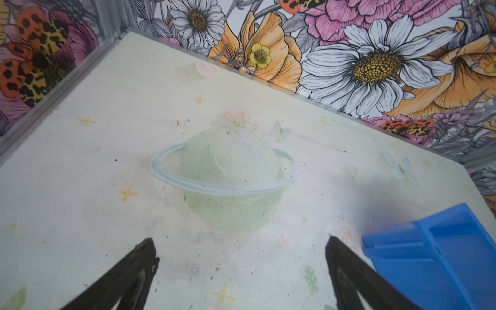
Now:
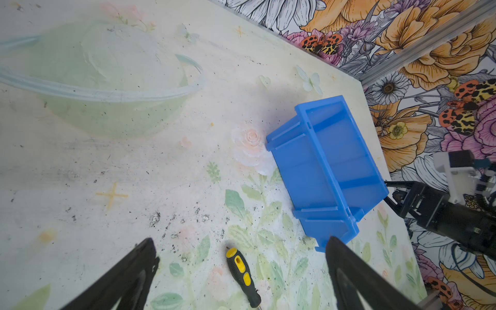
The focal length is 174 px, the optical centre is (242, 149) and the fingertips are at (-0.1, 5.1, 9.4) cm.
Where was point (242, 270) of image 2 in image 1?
out of view
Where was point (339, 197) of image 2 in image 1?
out of view
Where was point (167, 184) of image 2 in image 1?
[268, 290]
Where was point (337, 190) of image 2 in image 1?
out of view
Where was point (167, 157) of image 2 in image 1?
[267, 257]
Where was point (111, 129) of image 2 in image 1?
[225, 223]
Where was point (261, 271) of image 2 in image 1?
out of view
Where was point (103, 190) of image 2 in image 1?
[216, 288]
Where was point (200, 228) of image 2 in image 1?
out of view
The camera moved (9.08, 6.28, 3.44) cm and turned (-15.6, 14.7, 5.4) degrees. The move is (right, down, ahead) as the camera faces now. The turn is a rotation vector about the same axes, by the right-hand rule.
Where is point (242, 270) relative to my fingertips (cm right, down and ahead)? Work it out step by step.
In image 1: out of view, so can't triangulate
Depth by eye ≈ 24.7 cm
Right of the camera ≈ 0.1 cm
Down from the camera ≈ 16.1 cm
From the fingertips = (right, down, depth) - fingertips = (0.1, 16.1, 24.7) - (-0.1, 5.1, 9.4) = (0.2, 11.0, 15.3) cm
Between the fingers? no
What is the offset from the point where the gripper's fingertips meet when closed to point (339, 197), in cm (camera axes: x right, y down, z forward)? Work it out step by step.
In image 1: out of view, so can't triangulate
Depth by eye ≈ 26.2 cm
Right of the camera ≈ 14.7 cm
Down from the camera ≈ 6.7 cm
From the fingertips = (right, down, depth) - fingertips = (14.7, 6.7, 26.2) - (-0.1, 5.1, 9.4) = (14.8, 1.6, 16.8) cm
Between the fingers? no
